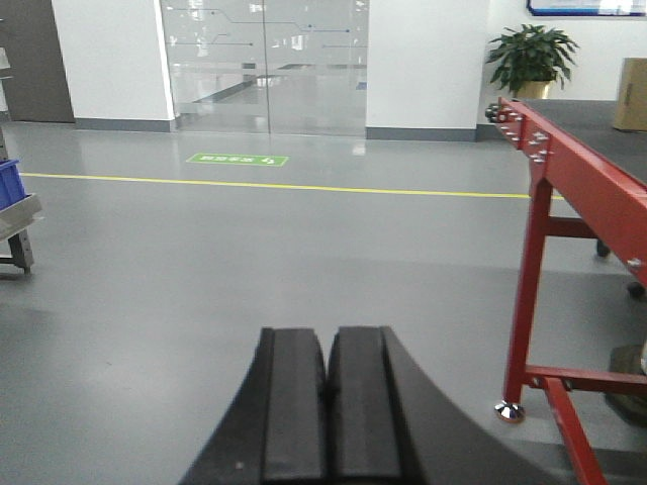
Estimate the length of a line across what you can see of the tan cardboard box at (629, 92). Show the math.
Actual span ≈ 16.3 cm
Edge pixels: (629, 58), (629, 129)
Apparent span = 129 - 58 = 71 px
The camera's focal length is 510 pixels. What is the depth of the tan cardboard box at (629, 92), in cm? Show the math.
Depth = focal length · actual span / apparent span = 510 · 16.3 / 71 = 117.1 cm
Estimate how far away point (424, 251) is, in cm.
230.9
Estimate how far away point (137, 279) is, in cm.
207.6
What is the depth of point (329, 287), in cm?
200.4
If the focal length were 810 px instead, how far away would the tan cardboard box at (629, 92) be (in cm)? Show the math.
Depth = focal length · actual span / apparent span = 810 · 16.3 / 71 = 186.0 cm
